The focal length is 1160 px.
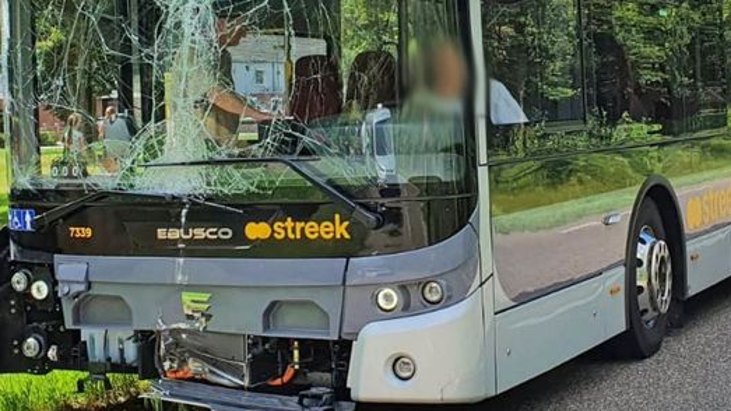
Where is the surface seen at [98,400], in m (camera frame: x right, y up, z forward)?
(-1.54, -1.12, 6.81)

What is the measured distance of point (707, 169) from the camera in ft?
27.4

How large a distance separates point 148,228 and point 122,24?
0.97m

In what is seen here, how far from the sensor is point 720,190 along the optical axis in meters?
8.61

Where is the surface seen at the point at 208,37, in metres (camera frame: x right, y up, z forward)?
(-0.71, 0.77, 5.25)

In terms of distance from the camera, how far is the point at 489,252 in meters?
5.25

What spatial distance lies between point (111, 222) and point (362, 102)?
1.40m

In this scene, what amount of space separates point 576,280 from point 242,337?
1.92 metres

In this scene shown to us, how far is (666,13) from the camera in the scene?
24.9 ft

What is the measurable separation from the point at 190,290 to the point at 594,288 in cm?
234

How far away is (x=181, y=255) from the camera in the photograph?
17.6 ft

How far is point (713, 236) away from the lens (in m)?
8.44

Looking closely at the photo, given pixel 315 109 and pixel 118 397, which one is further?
pixel 118 397

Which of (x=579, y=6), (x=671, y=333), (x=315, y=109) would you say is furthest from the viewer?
(x=671, y=333)

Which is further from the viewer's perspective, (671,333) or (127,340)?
(671,333)

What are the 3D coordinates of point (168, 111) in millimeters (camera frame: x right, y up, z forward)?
(-907, 436, 5322)

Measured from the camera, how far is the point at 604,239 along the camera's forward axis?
655cm

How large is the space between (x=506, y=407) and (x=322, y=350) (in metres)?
1.55

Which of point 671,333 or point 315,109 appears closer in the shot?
point 315,109

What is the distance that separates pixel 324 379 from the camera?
206 inches

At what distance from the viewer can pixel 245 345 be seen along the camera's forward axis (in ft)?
17.4

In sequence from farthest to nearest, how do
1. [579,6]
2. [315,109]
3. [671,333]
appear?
[671,333] → [579,6] → [315,109]

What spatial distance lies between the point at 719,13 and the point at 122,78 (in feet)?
16.6
